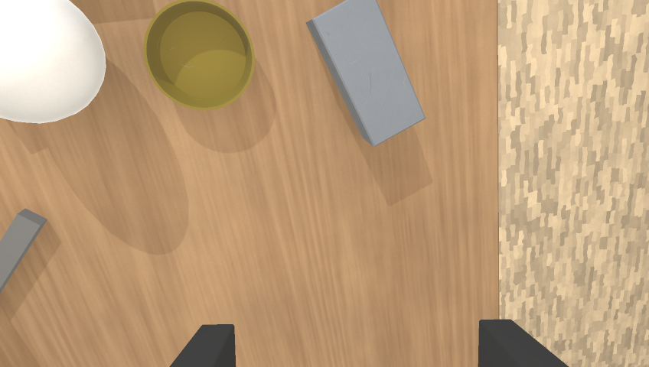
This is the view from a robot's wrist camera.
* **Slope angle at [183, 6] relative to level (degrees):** 76 degrees
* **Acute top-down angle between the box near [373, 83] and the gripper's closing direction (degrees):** 63 degrees
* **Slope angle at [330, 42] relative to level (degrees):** 2 degrees
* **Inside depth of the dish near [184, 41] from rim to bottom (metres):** 0.012 m
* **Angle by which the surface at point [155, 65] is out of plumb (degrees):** 17 degrees
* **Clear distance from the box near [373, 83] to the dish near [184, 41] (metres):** 0.029 m
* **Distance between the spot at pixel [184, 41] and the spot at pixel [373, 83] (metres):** 0.097 m
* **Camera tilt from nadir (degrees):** 21 degrees
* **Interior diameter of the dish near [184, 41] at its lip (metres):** 0.048 m
